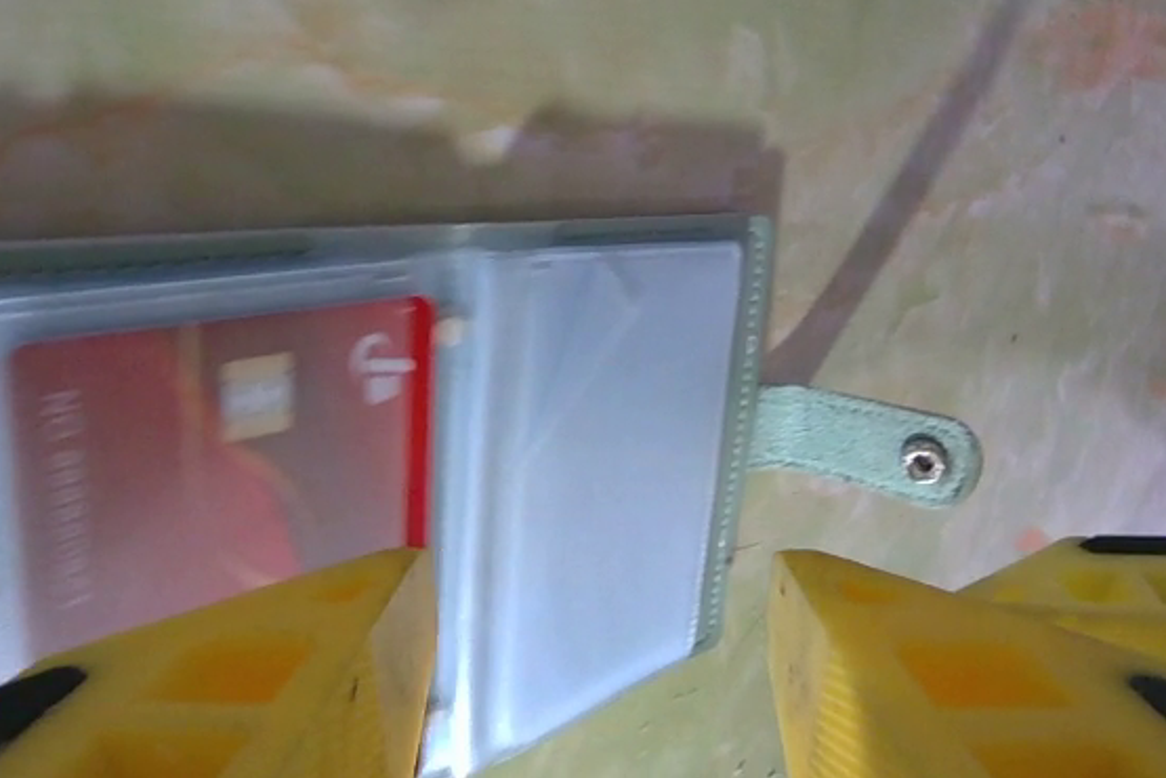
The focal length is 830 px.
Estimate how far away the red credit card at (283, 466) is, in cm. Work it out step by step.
Real size ≈ 5.3 cm
Edges: (16, 500), (429, 449)
Size in pixels = √((429 - 16)² + (500 - 449)²) = 416 px
Distance = focal length · real size / size in pixels = 830 · 5.3 / 416 = 10.6 cm
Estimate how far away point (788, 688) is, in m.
0.088
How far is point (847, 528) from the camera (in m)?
0.243
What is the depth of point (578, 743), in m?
0.181
